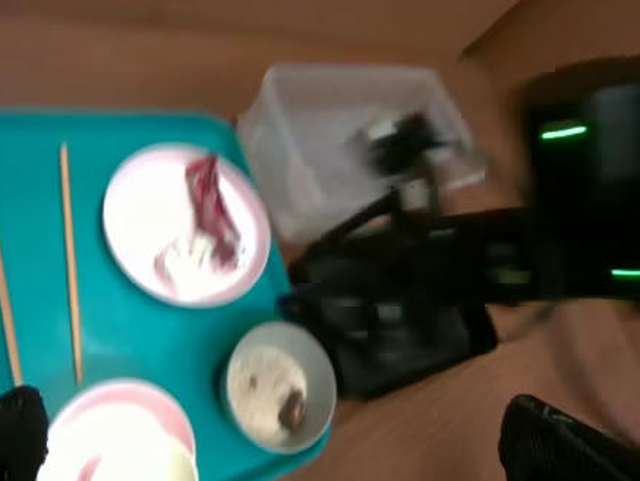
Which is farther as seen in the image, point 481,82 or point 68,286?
point 481,82

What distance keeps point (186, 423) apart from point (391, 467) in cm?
26.2

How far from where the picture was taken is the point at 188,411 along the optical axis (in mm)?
438

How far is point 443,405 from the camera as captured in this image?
616mm

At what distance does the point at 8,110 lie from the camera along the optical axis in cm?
43.7

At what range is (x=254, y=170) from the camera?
59.2 cm

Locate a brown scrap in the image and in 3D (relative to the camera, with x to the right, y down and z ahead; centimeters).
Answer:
(292,408), at (-2.9, 17.1, 48.3)

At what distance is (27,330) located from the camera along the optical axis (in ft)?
1.274

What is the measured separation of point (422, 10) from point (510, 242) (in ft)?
2.232

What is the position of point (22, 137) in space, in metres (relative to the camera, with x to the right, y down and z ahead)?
(-0.299, -0.104, 0.449)

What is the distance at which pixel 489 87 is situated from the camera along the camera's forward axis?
1032 mm

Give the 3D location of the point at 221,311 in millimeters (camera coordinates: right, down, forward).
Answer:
(-105, 75, 497)

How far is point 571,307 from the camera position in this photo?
0.866 m

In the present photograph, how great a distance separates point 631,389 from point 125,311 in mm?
858

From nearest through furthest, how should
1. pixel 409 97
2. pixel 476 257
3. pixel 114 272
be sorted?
pixel 476 257 → pixel 114 272 → pixel 409 97

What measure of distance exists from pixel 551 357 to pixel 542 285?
58.2 centimetres

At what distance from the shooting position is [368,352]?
1.887 feet

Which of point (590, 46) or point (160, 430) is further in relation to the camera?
point (590, 46)
